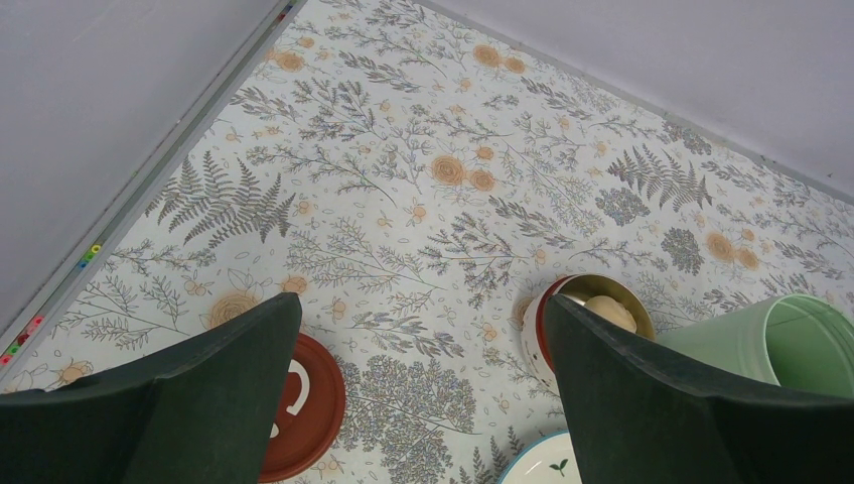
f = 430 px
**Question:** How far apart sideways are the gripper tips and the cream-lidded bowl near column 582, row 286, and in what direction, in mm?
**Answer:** right by 148 millimetres

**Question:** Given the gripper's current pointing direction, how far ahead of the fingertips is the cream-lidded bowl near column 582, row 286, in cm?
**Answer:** 15.4 centimetres

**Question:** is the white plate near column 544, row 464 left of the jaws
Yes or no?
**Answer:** no

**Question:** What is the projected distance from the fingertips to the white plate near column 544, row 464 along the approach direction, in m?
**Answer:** 0.013 metres

